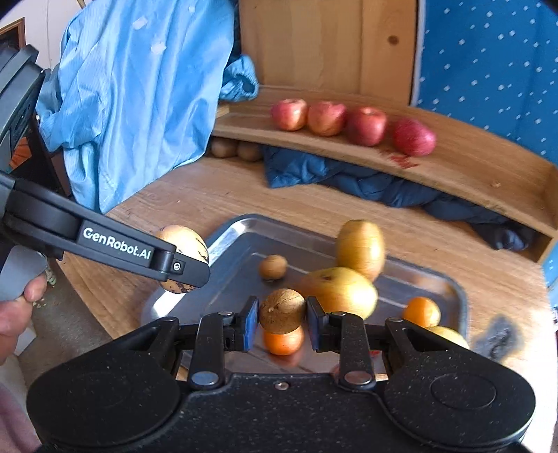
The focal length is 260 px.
The distance from the camera to the point at [326, 139] is 39.6 cm.
The distance from the camera to the point at [395, 28] is 28.1 cm.
The distance from the camera to the point at [261, 108] is 48.7 cm.
The distance from the camera to the point at [305, 128] is 42.7 cm.
